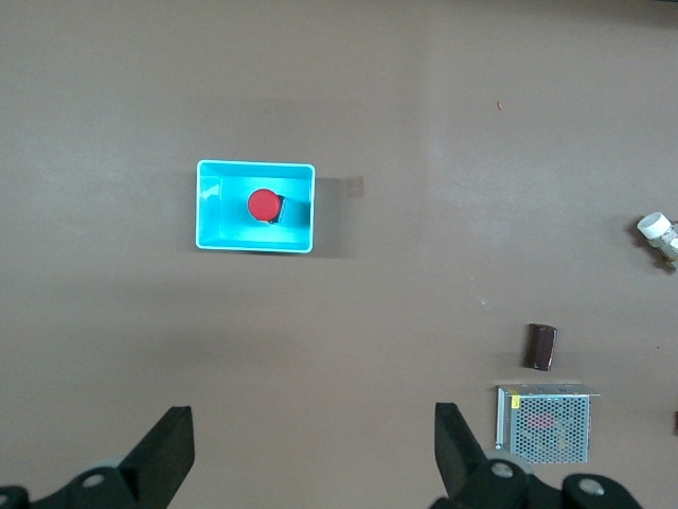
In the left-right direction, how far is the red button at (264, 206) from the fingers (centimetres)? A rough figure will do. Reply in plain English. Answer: Around 8 cm left.
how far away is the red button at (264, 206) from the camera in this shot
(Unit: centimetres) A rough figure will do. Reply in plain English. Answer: I'd estimate 49 cm.
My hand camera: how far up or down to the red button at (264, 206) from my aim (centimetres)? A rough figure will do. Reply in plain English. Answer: Move 10 cm up.
